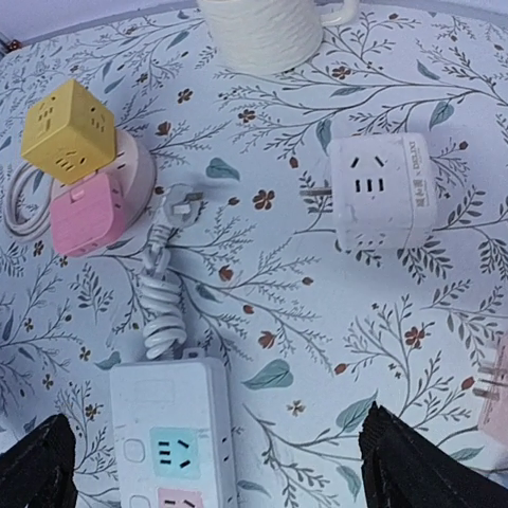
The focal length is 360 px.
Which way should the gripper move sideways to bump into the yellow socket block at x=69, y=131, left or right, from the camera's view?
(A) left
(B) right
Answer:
(A)
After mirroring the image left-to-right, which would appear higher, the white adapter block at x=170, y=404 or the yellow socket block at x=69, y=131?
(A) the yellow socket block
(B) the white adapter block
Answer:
(A)
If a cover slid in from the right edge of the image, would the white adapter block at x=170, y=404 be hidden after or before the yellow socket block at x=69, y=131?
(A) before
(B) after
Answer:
(A)
